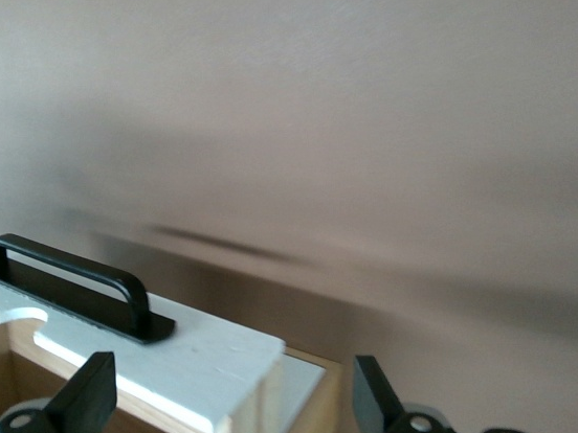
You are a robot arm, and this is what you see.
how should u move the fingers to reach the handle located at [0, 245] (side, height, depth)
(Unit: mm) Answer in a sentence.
The arm brings its fingertips to the handle located at [0, 245] by translating the gripper 187 mm left, 21 mm up and 144 mm forward.
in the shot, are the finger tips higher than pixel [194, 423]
Yes.
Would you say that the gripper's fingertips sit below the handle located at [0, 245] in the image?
Yes.
